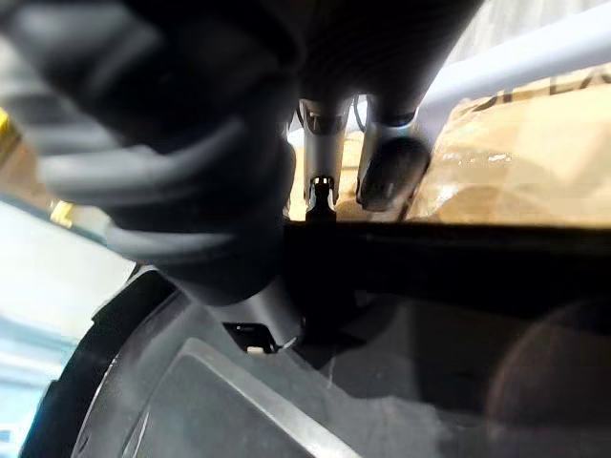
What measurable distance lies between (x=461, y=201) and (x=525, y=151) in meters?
0.029

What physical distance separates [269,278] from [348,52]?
0.055m

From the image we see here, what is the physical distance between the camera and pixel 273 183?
0.058 m

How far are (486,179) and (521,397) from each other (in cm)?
6.6

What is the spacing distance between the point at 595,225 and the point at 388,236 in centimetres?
5.2

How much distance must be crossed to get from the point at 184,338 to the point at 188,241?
0.467 feet

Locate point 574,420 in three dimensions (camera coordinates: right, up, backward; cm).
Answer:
(6.0, -3.9, -6.0)

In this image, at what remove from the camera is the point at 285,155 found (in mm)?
59

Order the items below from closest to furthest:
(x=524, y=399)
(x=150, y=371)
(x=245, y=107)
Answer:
(x=245, y=107)
(x=524, y=399)
(x=150, y=371)

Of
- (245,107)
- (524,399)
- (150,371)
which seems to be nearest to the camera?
(245,107)

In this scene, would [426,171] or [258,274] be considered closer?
[258,274]

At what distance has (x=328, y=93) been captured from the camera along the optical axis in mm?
75

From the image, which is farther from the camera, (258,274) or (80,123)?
(258,274)

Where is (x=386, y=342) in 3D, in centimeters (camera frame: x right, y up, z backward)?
(2.9, -3.2, -9.1)

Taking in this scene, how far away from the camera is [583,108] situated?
0.121m

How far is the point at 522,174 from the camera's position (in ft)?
0.301

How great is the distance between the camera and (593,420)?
6.1cm

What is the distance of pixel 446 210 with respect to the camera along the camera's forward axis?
0.099 metres

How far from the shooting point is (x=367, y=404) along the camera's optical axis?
3.52 inches

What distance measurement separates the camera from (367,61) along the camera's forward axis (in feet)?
0.208

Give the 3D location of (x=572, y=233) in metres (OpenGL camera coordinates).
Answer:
(0.070, 0.002, -0.073)

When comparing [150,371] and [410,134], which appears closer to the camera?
[410,134]

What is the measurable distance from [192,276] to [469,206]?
8.7 cm
